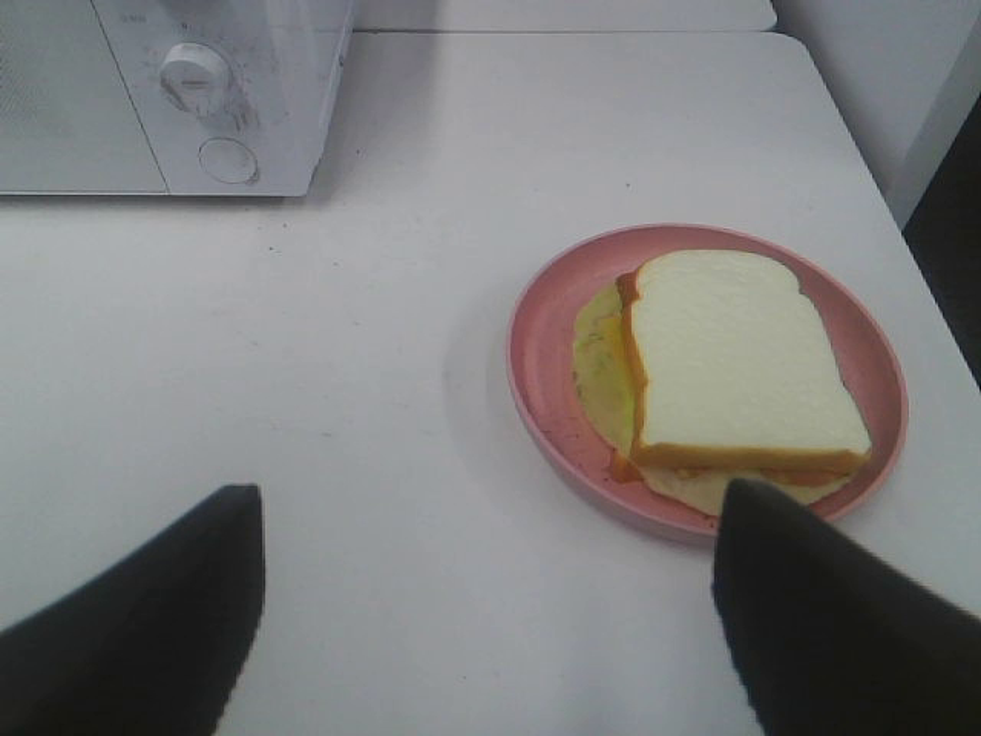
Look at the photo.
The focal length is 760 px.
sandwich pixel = x=736, y=361
